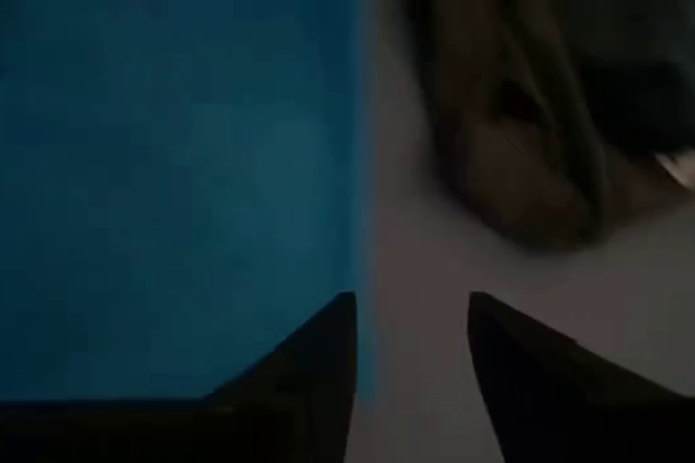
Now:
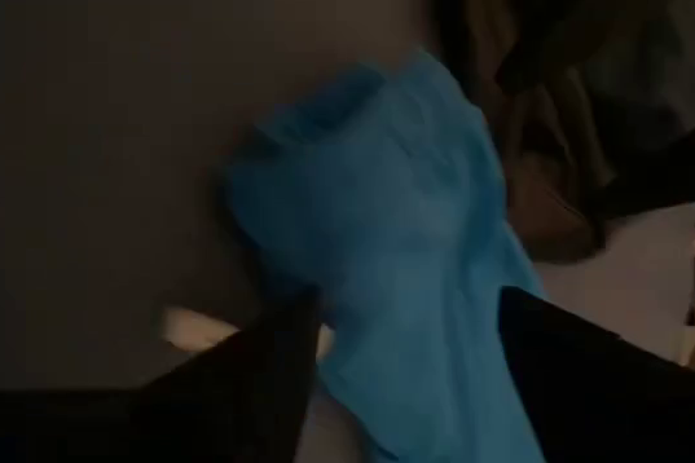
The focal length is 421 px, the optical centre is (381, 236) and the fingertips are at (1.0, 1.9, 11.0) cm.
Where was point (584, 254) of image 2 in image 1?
[582, 237]
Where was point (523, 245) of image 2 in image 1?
[503, 235]
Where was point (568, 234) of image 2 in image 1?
[558, 211]
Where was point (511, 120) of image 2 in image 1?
[479, 85]
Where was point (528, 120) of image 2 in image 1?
[501, 83]
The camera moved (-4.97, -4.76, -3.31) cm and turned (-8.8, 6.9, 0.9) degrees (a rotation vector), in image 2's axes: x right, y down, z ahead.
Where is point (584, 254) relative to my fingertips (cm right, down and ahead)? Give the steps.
Match in image 1: (582, 237)
Lens distortion: small
Corrected for the turn = (582, 237) rotated by (8.8, -6.9, -0.9) degrees = (524, 171)
Shift in y = 171 - 254 = -83 px
Pixels from centre = 171 - 236 = -65 px
Depth = (focal length * move down - pixels from centre * move ahead) / shift = (421 * (-4.76) - (-65) * (-3.31)) / (-83) = (-2003.96 - 215.15) / (-83) = -2219.11 / (-83) = 26.7 cm
Right of the camera = (x - centre x) * depth / focal length = (584 - 381) * 26.7 / 421 = 12.9 cm
Down from the camera = (y - centre y) * depth / focal length = (254 - 236) * 26.7 / 421 = 1.1 cm
From the fingertips = (right, down, depth) - fingertips = (12.9, 1.1, 26.7) - (1.0, 1.9, 11.0) = (11.9, -0.8, 15.7) cm
Between the fingers? no
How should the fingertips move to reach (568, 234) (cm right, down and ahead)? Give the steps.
Match in image 1: (558, 211)
Lens distortion: small
Corrected for the turn = (558, 211) rotated by (8.8, -6.9, -0.9) degrees = (503, 145)
Shift in y = 145 - 234 = -89 px
Pixels from centre = 145 - 236 = -91 px
Depth = (focal length * move down - pixels from centre * move ahead) / shift = (421 * (-4.76) - (-91) * (-3.31)) / (-89) = (-2003.96 - 301.21) / (-89) = -2305.17 / (-89) = 25.9 cm
Right of the camera = (x - centre x) * depth / focal length = (568 - 381) * 25.9 / 421 = 11.5 cm
Down from the camera = (y - centre y) * depth / focal length = (234 - 236) * 25.9 / 421 = -0.1 cm
From the fingertips = (right, down, depth) - fingertips = (11.5, -0.1, 25.9) - (1.0, 1.9, 11.0) = (10.5, -2.0, 14.9) cm
Between the fingers? no
